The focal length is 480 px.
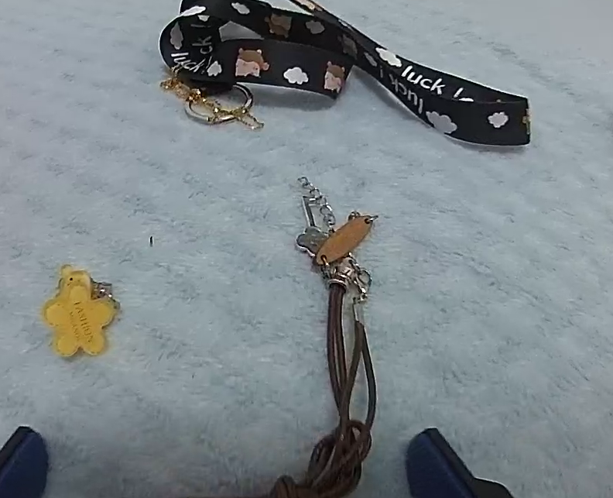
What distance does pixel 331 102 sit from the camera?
203 mm

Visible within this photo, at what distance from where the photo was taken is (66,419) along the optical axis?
0.101 metres

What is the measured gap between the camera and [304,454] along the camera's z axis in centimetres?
10.4

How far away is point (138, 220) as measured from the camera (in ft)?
0.483

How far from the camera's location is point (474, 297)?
0.141 meters

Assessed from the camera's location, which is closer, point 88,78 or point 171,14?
point 88,78

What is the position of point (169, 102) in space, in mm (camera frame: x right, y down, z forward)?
(-57, -65, 193)

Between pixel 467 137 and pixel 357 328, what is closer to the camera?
pixel 357 328

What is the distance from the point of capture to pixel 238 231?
14.8 cm

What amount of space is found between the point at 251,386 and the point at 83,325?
0.156 ft

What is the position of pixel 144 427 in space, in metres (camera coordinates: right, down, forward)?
(-0.038, 0.043, 0.103)

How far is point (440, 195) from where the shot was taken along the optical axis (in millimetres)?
170

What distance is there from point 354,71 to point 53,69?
155 millimetres

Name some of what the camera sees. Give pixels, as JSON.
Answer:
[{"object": "knotted brown cord necklace", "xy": [306, 482]}]

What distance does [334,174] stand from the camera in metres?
0.171

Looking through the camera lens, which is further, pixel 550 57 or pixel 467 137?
pixel 550 57

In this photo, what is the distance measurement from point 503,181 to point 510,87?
0.094 meters

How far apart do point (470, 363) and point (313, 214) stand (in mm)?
69
